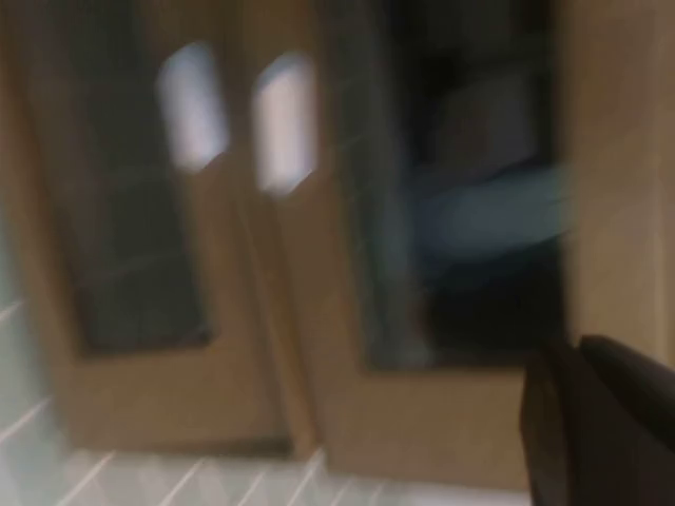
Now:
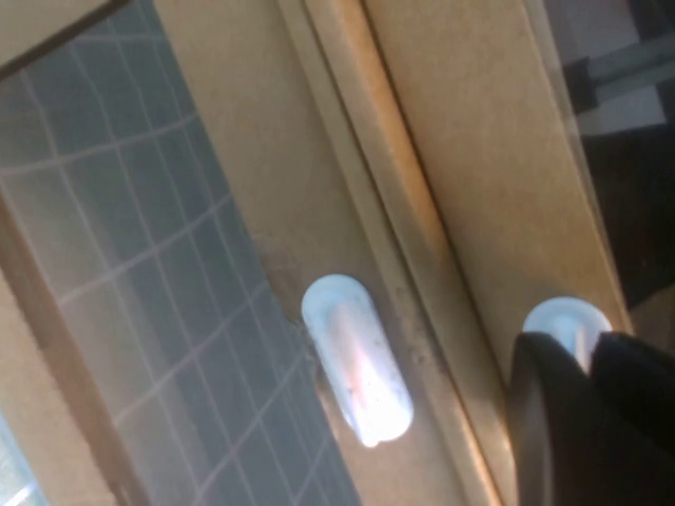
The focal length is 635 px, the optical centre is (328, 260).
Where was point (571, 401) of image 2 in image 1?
on the gripper
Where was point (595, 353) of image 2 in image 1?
on the gripper
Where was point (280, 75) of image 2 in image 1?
out of view
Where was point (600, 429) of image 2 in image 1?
on the gripper
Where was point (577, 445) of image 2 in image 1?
on the gripper
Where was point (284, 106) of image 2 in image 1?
out of view
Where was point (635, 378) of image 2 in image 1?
on the gripper
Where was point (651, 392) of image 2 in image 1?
on the gripper
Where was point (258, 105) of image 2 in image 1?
out of view
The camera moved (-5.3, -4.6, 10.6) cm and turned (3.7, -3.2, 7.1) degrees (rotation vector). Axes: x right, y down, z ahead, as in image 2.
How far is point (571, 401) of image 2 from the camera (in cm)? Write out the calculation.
Match in image 1: it moves with the camera, so can't triangulate
Estimated depth: about 8.8 cm
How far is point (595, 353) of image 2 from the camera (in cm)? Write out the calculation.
Match in image 1: it moves with the camera, so can't triangulate
Estimated depth: about 10.6 cm
